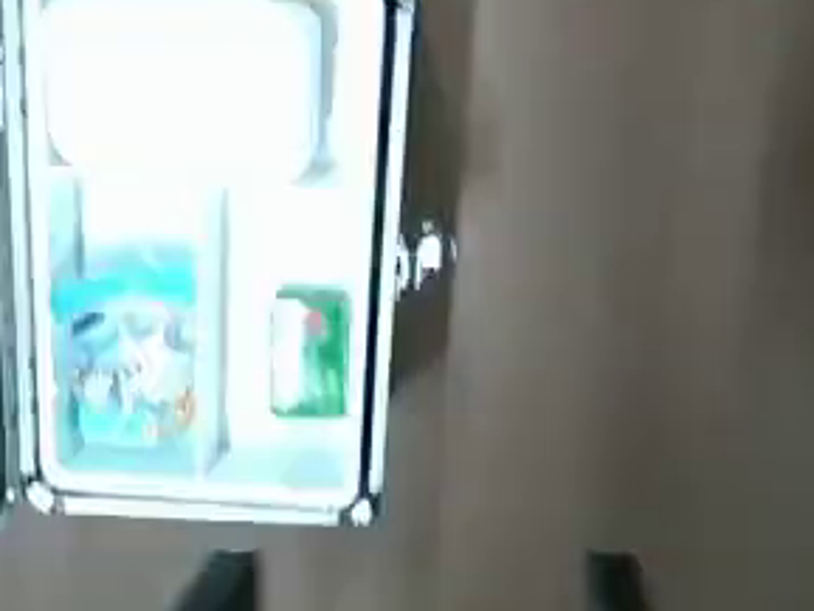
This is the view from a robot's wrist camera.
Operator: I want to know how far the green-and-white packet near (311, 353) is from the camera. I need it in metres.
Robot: 0.492 metres
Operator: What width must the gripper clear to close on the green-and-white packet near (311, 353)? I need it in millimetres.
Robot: 37 millimetres
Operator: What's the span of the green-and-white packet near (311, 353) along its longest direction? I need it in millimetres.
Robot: 63 millimetres
